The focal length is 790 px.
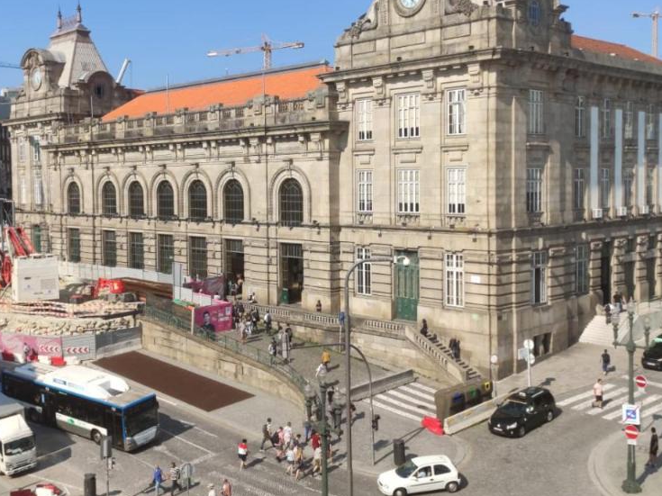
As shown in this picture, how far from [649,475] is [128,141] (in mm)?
46131

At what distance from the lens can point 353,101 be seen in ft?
159

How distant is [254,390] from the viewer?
42885 mm

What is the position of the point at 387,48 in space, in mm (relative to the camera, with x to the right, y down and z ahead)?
(3293, -11726, 46521)

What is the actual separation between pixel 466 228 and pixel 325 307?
37.4 feet

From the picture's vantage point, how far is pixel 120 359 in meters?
48.2

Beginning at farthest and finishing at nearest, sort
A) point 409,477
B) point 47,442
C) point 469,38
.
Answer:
point 469,38
point 47,442
point 409,477

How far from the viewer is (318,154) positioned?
5020 cm

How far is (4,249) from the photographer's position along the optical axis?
64277mm

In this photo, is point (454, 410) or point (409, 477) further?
point (454, 410)

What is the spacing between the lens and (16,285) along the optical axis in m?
57.0

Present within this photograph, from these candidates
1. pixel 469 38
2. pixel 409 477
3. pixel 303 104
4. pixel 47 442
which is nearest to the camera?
pixel 409 477

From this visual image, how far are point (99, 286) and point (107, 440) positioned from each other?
108 feet

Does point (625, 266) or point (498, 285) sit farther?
point (625, 266)

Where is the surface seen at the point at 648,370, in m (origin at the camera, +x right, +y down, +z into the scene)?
(16.87, 6.49, 44.58)

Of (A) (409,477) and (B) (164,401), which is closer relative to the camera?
(A) (409,477)

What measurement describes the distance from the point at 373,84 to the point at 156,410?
76.4 ft

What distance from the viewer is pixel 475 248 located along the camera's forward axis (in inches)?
1703

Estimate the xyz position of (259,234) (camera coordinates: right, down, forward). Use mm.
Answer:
(-4918, -942, 54383)

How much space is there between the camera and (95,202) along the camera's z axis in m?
68.6

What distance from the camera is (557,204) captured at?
46756mm

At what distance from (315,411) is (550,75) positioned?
23.5 meters

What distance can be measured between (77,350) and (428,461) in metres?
26.0
